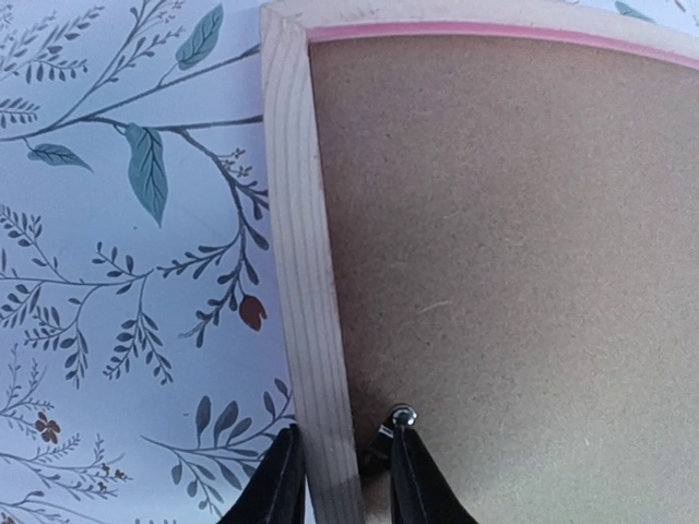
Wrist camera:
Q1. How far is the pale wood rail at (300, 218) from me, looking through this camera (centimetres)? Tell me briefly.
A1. 10.5 centimeters or so.

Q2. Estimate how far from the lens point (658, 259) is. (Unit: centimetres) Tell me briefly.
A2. 10.7 centimeters.

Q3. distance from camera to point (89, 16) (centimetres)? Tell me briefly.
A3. I'd estimate 11.8 centimeters.

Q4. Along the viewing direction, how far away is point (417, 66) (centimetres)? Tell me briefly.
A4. Looks like 11.1 centimeters.

